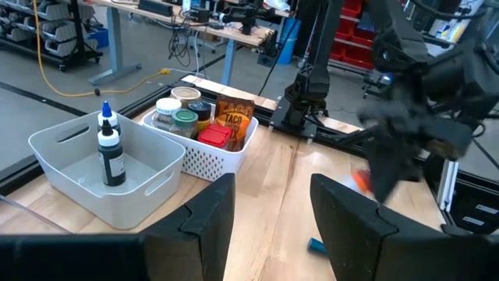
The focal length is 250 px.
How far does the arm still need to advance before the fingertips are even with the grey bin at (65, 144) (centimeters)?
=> About 28.5 centimeters.
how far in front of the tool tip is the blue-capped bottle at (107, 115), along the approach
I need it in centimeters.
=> Looks like 29.2 centimeters.
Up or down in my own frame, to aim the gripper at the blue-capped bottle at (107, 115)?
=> Shift down.
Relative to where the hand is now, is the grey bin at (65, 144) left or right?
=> The grey bin at (65, 144)? left.
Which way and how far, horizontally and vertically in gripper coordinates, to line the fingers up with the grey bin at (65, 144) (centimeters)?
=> The gripper should go 31.6 centimeters left and 8.6 centimeters down.
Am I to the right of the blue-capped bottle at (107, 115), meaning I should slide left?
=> Yes
